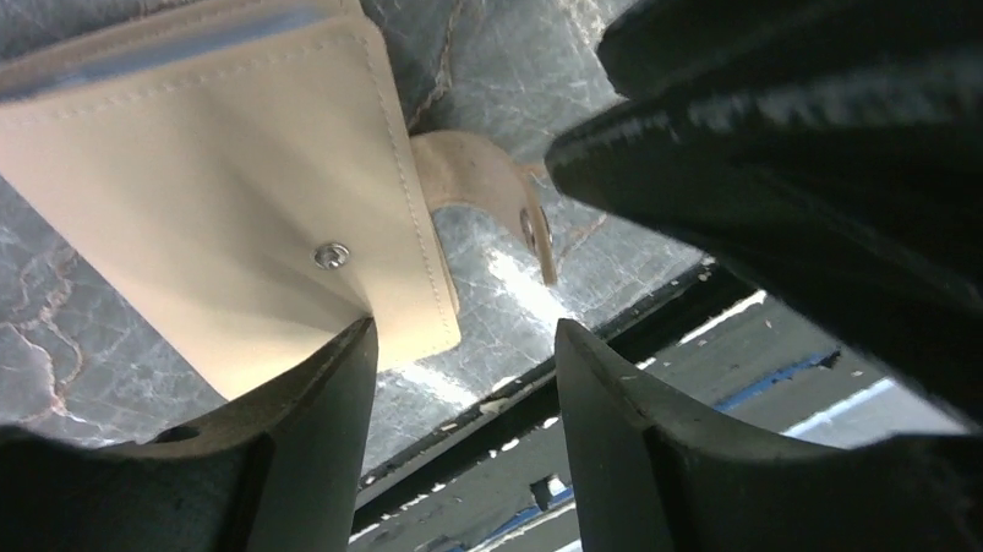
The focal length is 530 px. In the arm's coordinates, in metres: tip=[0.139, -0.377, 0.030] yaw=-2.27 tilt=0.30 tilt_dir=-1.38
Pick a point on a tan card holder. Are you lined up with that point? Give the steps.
Tan card holder: pixel (213, 165)
Where the gripper would land: (462, 320)
Gap right in the picture ≈ -0.051 m
Gap up in the picture ≈ 0.058 m
Picture right, in the arm's axes = (cos(yaw), sin(yaw)) = (cos(-2.27), sin(-2.27)) = (-0.644, -0.765)
Picture up, in the arm's axes = (-sin(yaw), cos(yaw)) = (0.765, -0.644)
Move = gap right × picture right + gap up × picture up = -0.051 × (-0.644, -0.765) + 0.058 × (0.765, -0.644) = (0.077, 0.002) m
Goal = tip + move = (0.139, -0.377) + (0.077, 0.002) = (0.216, -0.375) m
Distance to move = √(0.077² + 0.002²) = 0.077 m
Lined up (within 0.02 m)? 0.077 ≥ 0.02, so no
